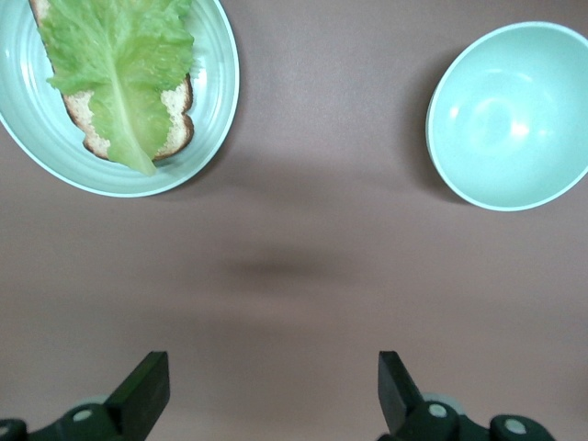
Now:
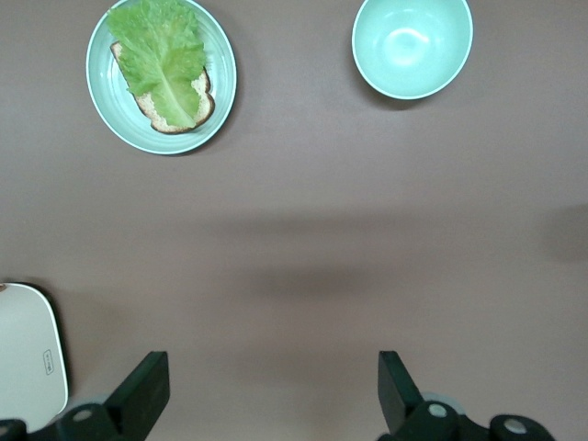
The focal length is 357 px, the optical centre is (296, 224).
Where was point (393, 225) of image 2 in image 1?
[406, 343]
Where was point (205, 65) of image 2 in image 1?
[190, 71]
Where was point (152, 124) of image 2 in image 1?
[87, 141]
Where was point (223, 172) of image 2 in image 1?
[188, 231]
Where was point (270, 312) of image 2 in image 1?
[218, 420]
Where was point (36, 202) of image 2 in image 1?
out of view
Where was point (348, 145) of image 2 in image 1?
[375, 232]
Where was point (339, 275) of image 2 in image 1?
[321, 390]
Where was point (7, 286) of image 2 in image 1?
out of view
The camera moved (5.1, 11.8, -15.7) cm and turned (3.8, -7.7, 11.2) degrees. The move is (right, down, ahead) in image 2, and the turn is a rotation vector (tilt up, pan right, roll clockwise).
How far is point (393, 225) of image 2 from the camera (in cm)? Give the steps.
Match in image 1: (406, 343)
Lens distortion: small
Corrected for the turn = (406, 343) rotated by (-3.8, 7.7, -11.2) degrees = (490, 347)
Shift in y = 347 - 225 = 122 px
Pixels from centre = 347 - 224 = 123 px
Depth = (focal length · move down - pixels from centre · move ahead) / shift = (357 · 11.8 - 123 · (-15.7)) / 122 = (4212.6 - (-1931.1)) / 122 = 6143.7 / 122 = 50.4 cm
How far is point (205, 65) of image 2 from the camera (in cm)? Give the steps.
Match in image 1: (190, 71)
Lens distortion: small
Corrected for the turn = (190, 71) rotated by (-3.8, 7.7, -11.2) degrees = (218, 120)
Shift in y = 120 - 65 = 55 px
Pixels from centre = 120 - 224 = -104 px
Depth = (focal length · move down - pixels from centre · move ahead) / shift = (357 · 11.8 - (-104) · (-15.7)) / 55 = (4212.6 - 1632.8) / 55 = 2579.8 / 55 = 46.9 cm
